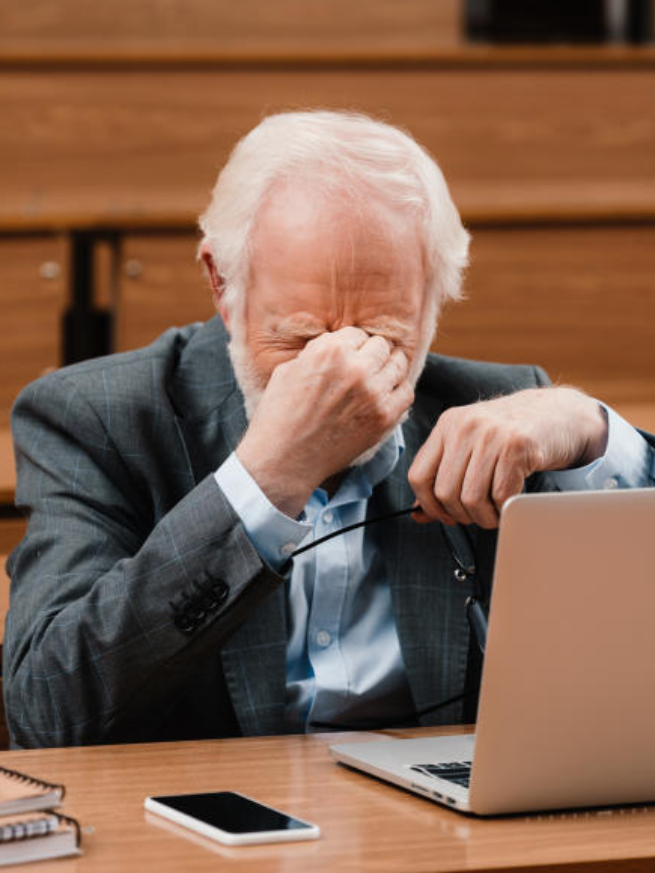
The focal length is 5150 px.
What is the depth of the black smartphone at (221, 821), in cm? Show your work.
Opposite edges: (144, 803), (319, 833)
True size across the line of sight ≈ 12.4 cm
Apparent size = sqrt((319 - 144)^2 + (833 - 803)^2) = 178 px
Depth = focal length * true size / apparent size = 5150 * 12.4 / 178 = 358.8 cm
